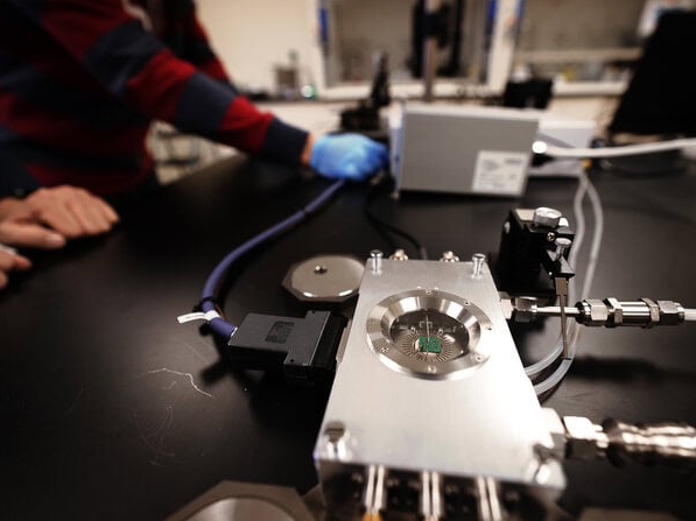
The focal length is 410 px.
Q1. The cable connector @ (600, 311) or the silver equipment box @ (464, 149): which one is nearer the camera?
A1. cable connector

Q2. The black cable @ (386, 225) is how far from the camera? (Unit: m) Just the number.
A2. 0.516

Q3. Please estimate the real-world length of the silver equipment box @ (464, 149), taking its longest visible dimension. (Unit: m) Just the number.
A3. 0.184

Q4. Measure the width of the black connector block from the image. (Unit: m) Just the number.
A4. 0.046

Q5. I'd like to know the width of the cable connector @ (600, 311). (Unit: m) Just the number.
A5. 0.019

